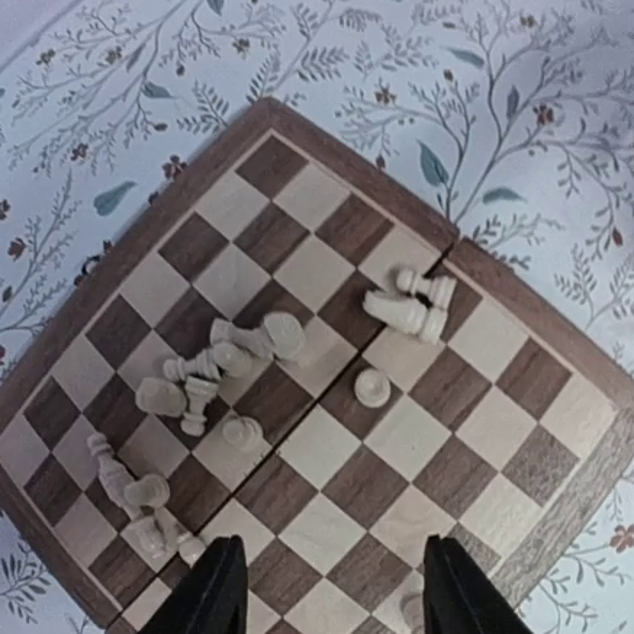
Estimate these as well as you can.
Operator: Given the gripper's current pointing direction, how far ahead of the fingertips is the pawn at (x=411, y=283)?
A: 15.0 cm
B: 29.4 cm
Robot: A
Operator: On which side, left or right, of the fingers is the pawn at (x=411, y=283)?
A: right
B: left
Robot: A
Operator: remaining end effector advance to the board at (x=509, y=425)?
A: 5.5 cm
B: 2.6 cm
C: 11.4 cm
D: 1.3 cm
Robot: C
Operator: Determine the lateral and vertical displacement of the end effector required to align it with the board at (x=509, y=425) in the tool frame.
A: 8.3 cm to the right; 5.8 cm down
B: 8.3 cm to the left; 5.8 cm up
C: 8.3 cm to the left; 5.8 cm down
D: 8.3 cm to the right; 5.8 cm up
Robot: A
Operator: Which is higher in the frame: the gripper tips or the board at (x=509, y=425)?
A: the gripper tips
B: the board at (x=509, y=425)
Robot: B
